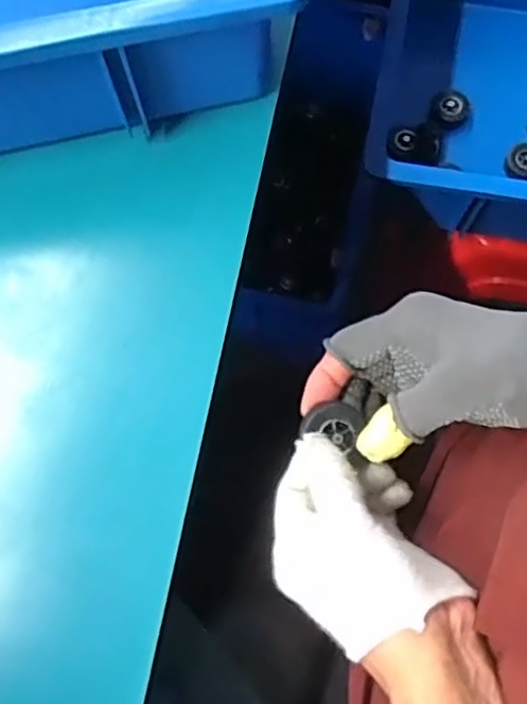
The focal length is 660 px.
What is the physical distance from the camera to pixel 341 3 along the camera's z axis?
900 millimetres

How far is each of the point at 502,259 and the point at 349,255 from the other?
0.697 ft

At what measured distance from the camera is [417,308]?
36.8 cm

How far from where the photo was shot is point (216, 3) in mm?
286

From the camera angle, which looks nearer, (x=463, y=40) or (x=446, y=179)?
(x=446, y=179)

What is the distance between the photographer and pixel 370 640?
0.309 meters

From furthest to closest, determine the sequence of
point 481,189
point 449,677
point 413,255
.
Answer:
1. point 413,255
2. point 481,189
3. point 449,677

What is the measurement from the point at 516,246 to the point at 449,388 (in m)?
0.332

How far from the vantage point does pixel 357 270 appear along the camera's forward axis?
0.804 meters

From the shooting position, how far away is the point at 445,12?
681 mm

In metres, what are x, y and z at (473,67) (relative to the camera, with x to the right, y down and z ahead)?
(0.240, -0.324, 0.726)

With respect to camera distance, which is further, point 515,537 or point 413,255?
point 413,255

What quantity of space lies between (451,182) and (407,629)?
35.1 cm

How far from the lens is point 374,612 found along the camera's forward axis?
31.3 cm

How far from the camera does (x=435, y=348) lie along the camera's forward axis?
1.162ft

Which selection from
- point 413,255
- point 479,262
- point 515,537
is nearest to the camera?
point 515,537

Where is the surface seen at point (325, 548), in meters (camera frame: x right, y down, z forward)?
(0.032, 0.101, 0.345)

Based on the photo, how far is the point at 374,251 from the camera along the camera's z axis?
0.793 meters

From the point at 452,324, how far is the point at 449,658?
16.4 centimetres

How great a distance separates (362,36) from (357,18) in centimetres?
2.6

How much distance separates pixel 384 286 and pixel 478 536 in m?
0.491

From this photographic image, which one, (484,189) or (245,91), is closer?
(245,91)

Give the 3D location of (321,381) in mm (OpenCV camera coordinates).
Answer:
(34, 17, 381)
